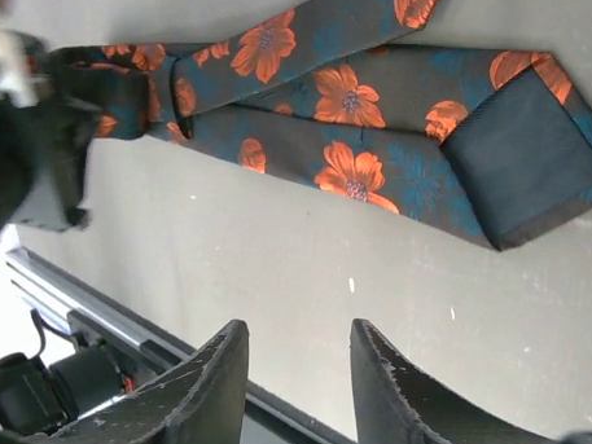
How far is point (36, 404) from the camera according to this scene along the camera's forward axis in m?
0.465

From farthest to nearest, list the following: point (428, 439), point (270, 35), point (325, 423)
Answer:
point (325, 423) → point (270, 35) → point (428, 439)

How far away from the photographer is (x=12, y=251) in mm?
736

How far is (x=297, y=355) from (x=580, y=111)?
230mm

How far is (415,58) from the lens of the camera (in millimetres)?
210

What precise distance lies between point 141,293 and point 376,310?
273 millimetres

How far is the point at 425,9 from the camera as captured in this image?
0.667 feet

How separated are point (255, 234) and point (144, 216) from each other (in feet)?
0.452

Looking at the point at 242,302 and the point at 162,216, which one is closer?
the point at 242,302

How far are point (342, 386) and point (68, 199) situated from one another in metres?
0.195

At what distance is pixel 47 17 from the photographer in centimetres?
43.3

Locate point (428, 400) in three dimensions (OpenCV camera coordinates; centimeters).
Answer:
(2.3, 3.1, 8.5)

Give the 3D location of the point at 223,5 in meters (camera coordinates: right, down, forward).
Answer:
(-0.040, -0.119, 0.290)

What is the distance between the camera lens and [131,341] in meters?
0.517

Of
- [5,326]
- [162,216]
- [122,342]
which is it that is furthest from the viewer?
[5,326]

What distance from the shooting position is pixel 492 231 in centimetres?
20.9

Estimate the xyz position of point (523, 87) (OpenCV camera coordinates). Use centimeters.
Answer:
(8.5, -5.0, 18.9)

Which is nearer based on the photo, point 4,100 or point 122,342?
point 4,100

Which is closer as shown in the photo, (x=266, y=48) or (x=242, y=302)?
(x=266, y=48)

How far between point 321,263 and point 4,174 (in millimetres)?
165

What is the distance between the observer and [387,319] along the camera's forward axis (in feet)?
0.903

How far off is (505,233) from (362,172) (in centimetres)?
7.3

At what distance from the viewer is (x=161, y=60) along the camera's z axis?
1.077 feet
